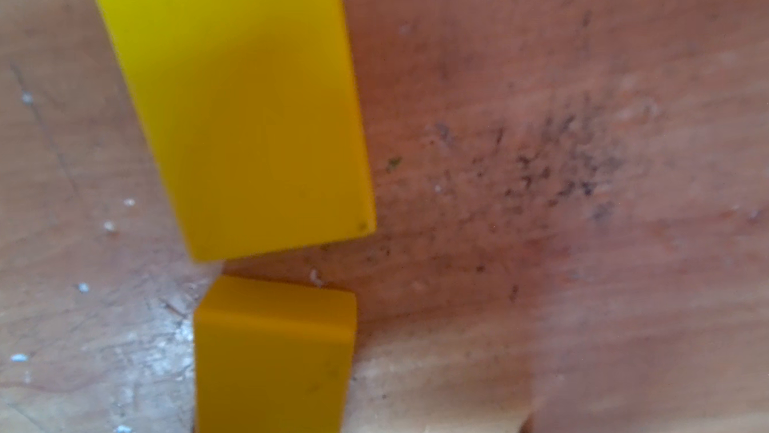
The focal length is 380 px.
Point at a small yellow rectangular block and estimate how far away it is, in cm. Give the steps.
Pixel: (270, 416)
Edge pixels: (196, 409), (341, 423)
Apparent size = sqrt((341 - 196)**2 + (423 - 409)**2) = 146 px
True size ~ 2.8 cm
Distance from the camera = focal length * true size / apparent size = 380 * 2.8 / 146 = 7.3 cm
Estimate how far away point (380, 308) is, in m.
0.08
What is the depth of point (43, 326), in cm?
8.4
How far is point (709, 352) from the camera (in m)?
0.09
